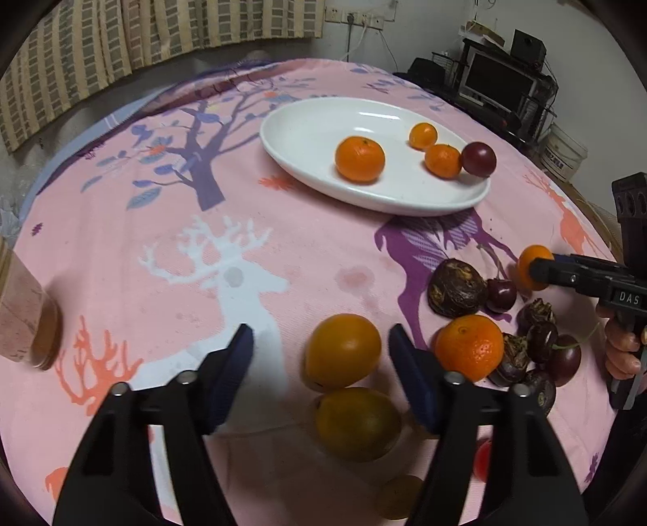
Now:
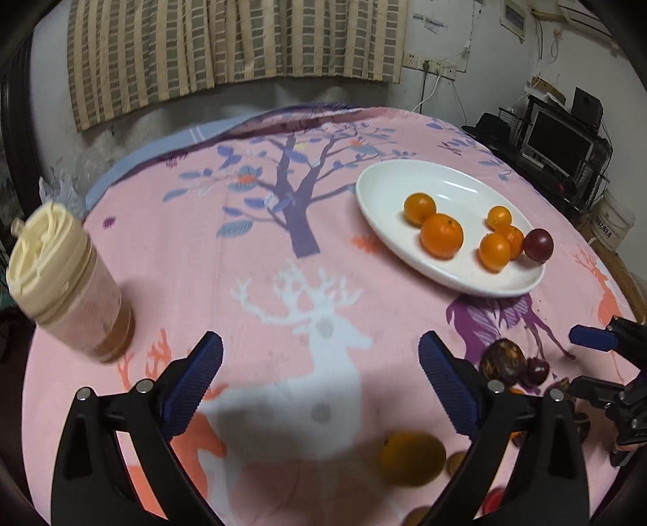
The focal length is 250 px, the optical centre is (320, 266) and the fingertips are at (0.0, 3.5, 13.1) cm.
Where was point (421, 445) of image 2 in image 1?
[369, 411]
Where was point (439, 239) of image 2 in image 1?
[355, 161]
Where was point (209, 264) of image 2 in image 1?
[119, 239]
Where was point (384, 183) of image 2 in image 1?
[294, 123]
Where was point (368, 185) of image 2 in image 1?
[274, 126]
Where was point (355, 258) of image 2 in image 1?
[263, 198]
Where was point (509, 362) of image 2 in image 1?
[463, 285]
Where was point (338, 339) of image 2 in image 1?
[249, 286]
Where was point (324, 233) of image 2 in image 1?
[230, 181]
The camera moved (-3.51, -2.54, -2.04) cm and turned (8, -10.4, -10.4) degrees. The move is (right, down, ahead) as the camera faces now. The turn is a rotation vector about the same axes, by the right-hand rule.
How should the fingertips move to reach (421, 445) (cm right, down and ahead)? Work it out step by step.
Same point in image 1: (369, 411)
Lens distortion: too large to triangulate
Depth by eye: about 10.4 cm
Right of the camera: about 5.7 cm
Down from the camera: about 10.0 cm
Offset = (right, down, depth) - fingertips = (5.7, 10.0, 10.4) - (0.0, 3.5, 13.1) = (5.7, 6.5, -2.7) cm
Between the fingers? no
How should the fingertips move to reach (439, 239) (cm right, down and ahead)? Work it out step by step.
Same point in image 1: (355, 161)
Lens distortion: too large to triangulate
Depth by eye: about 21.6 cm
Right of the camera: about 11.3 cm
Down from the camera: about -2.6 cm
Offset = (right, down, depth) - fingertips = (11.3, -2.6, 21.6) - (0.0, 3.5, 13.1) = (11.3, -6.1, 8.5) cm
Between the fingers? no
